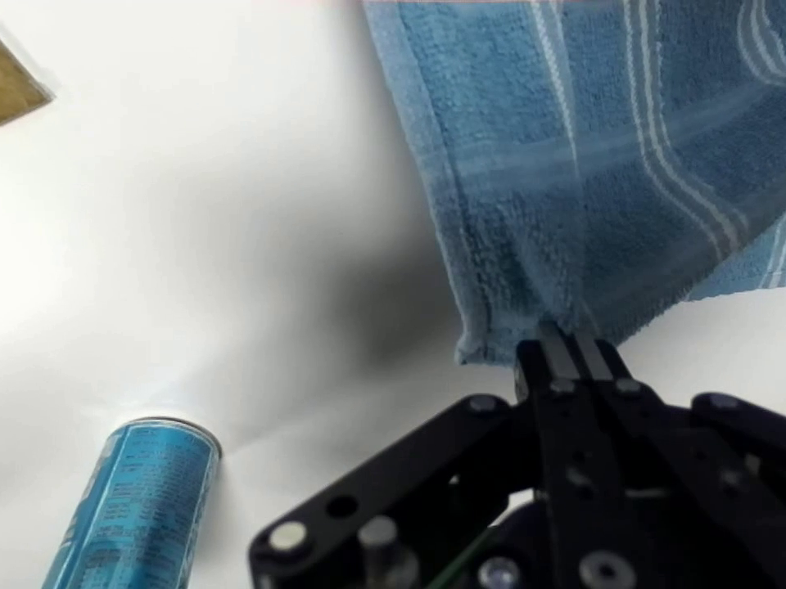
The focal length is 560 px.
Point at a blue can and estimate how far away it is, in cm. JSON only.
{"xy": [142, 499], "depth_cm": 29.5}
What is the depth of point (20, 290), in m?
0.269
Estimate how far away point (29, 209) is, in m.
0.244
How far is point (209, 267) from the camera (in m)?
0.272
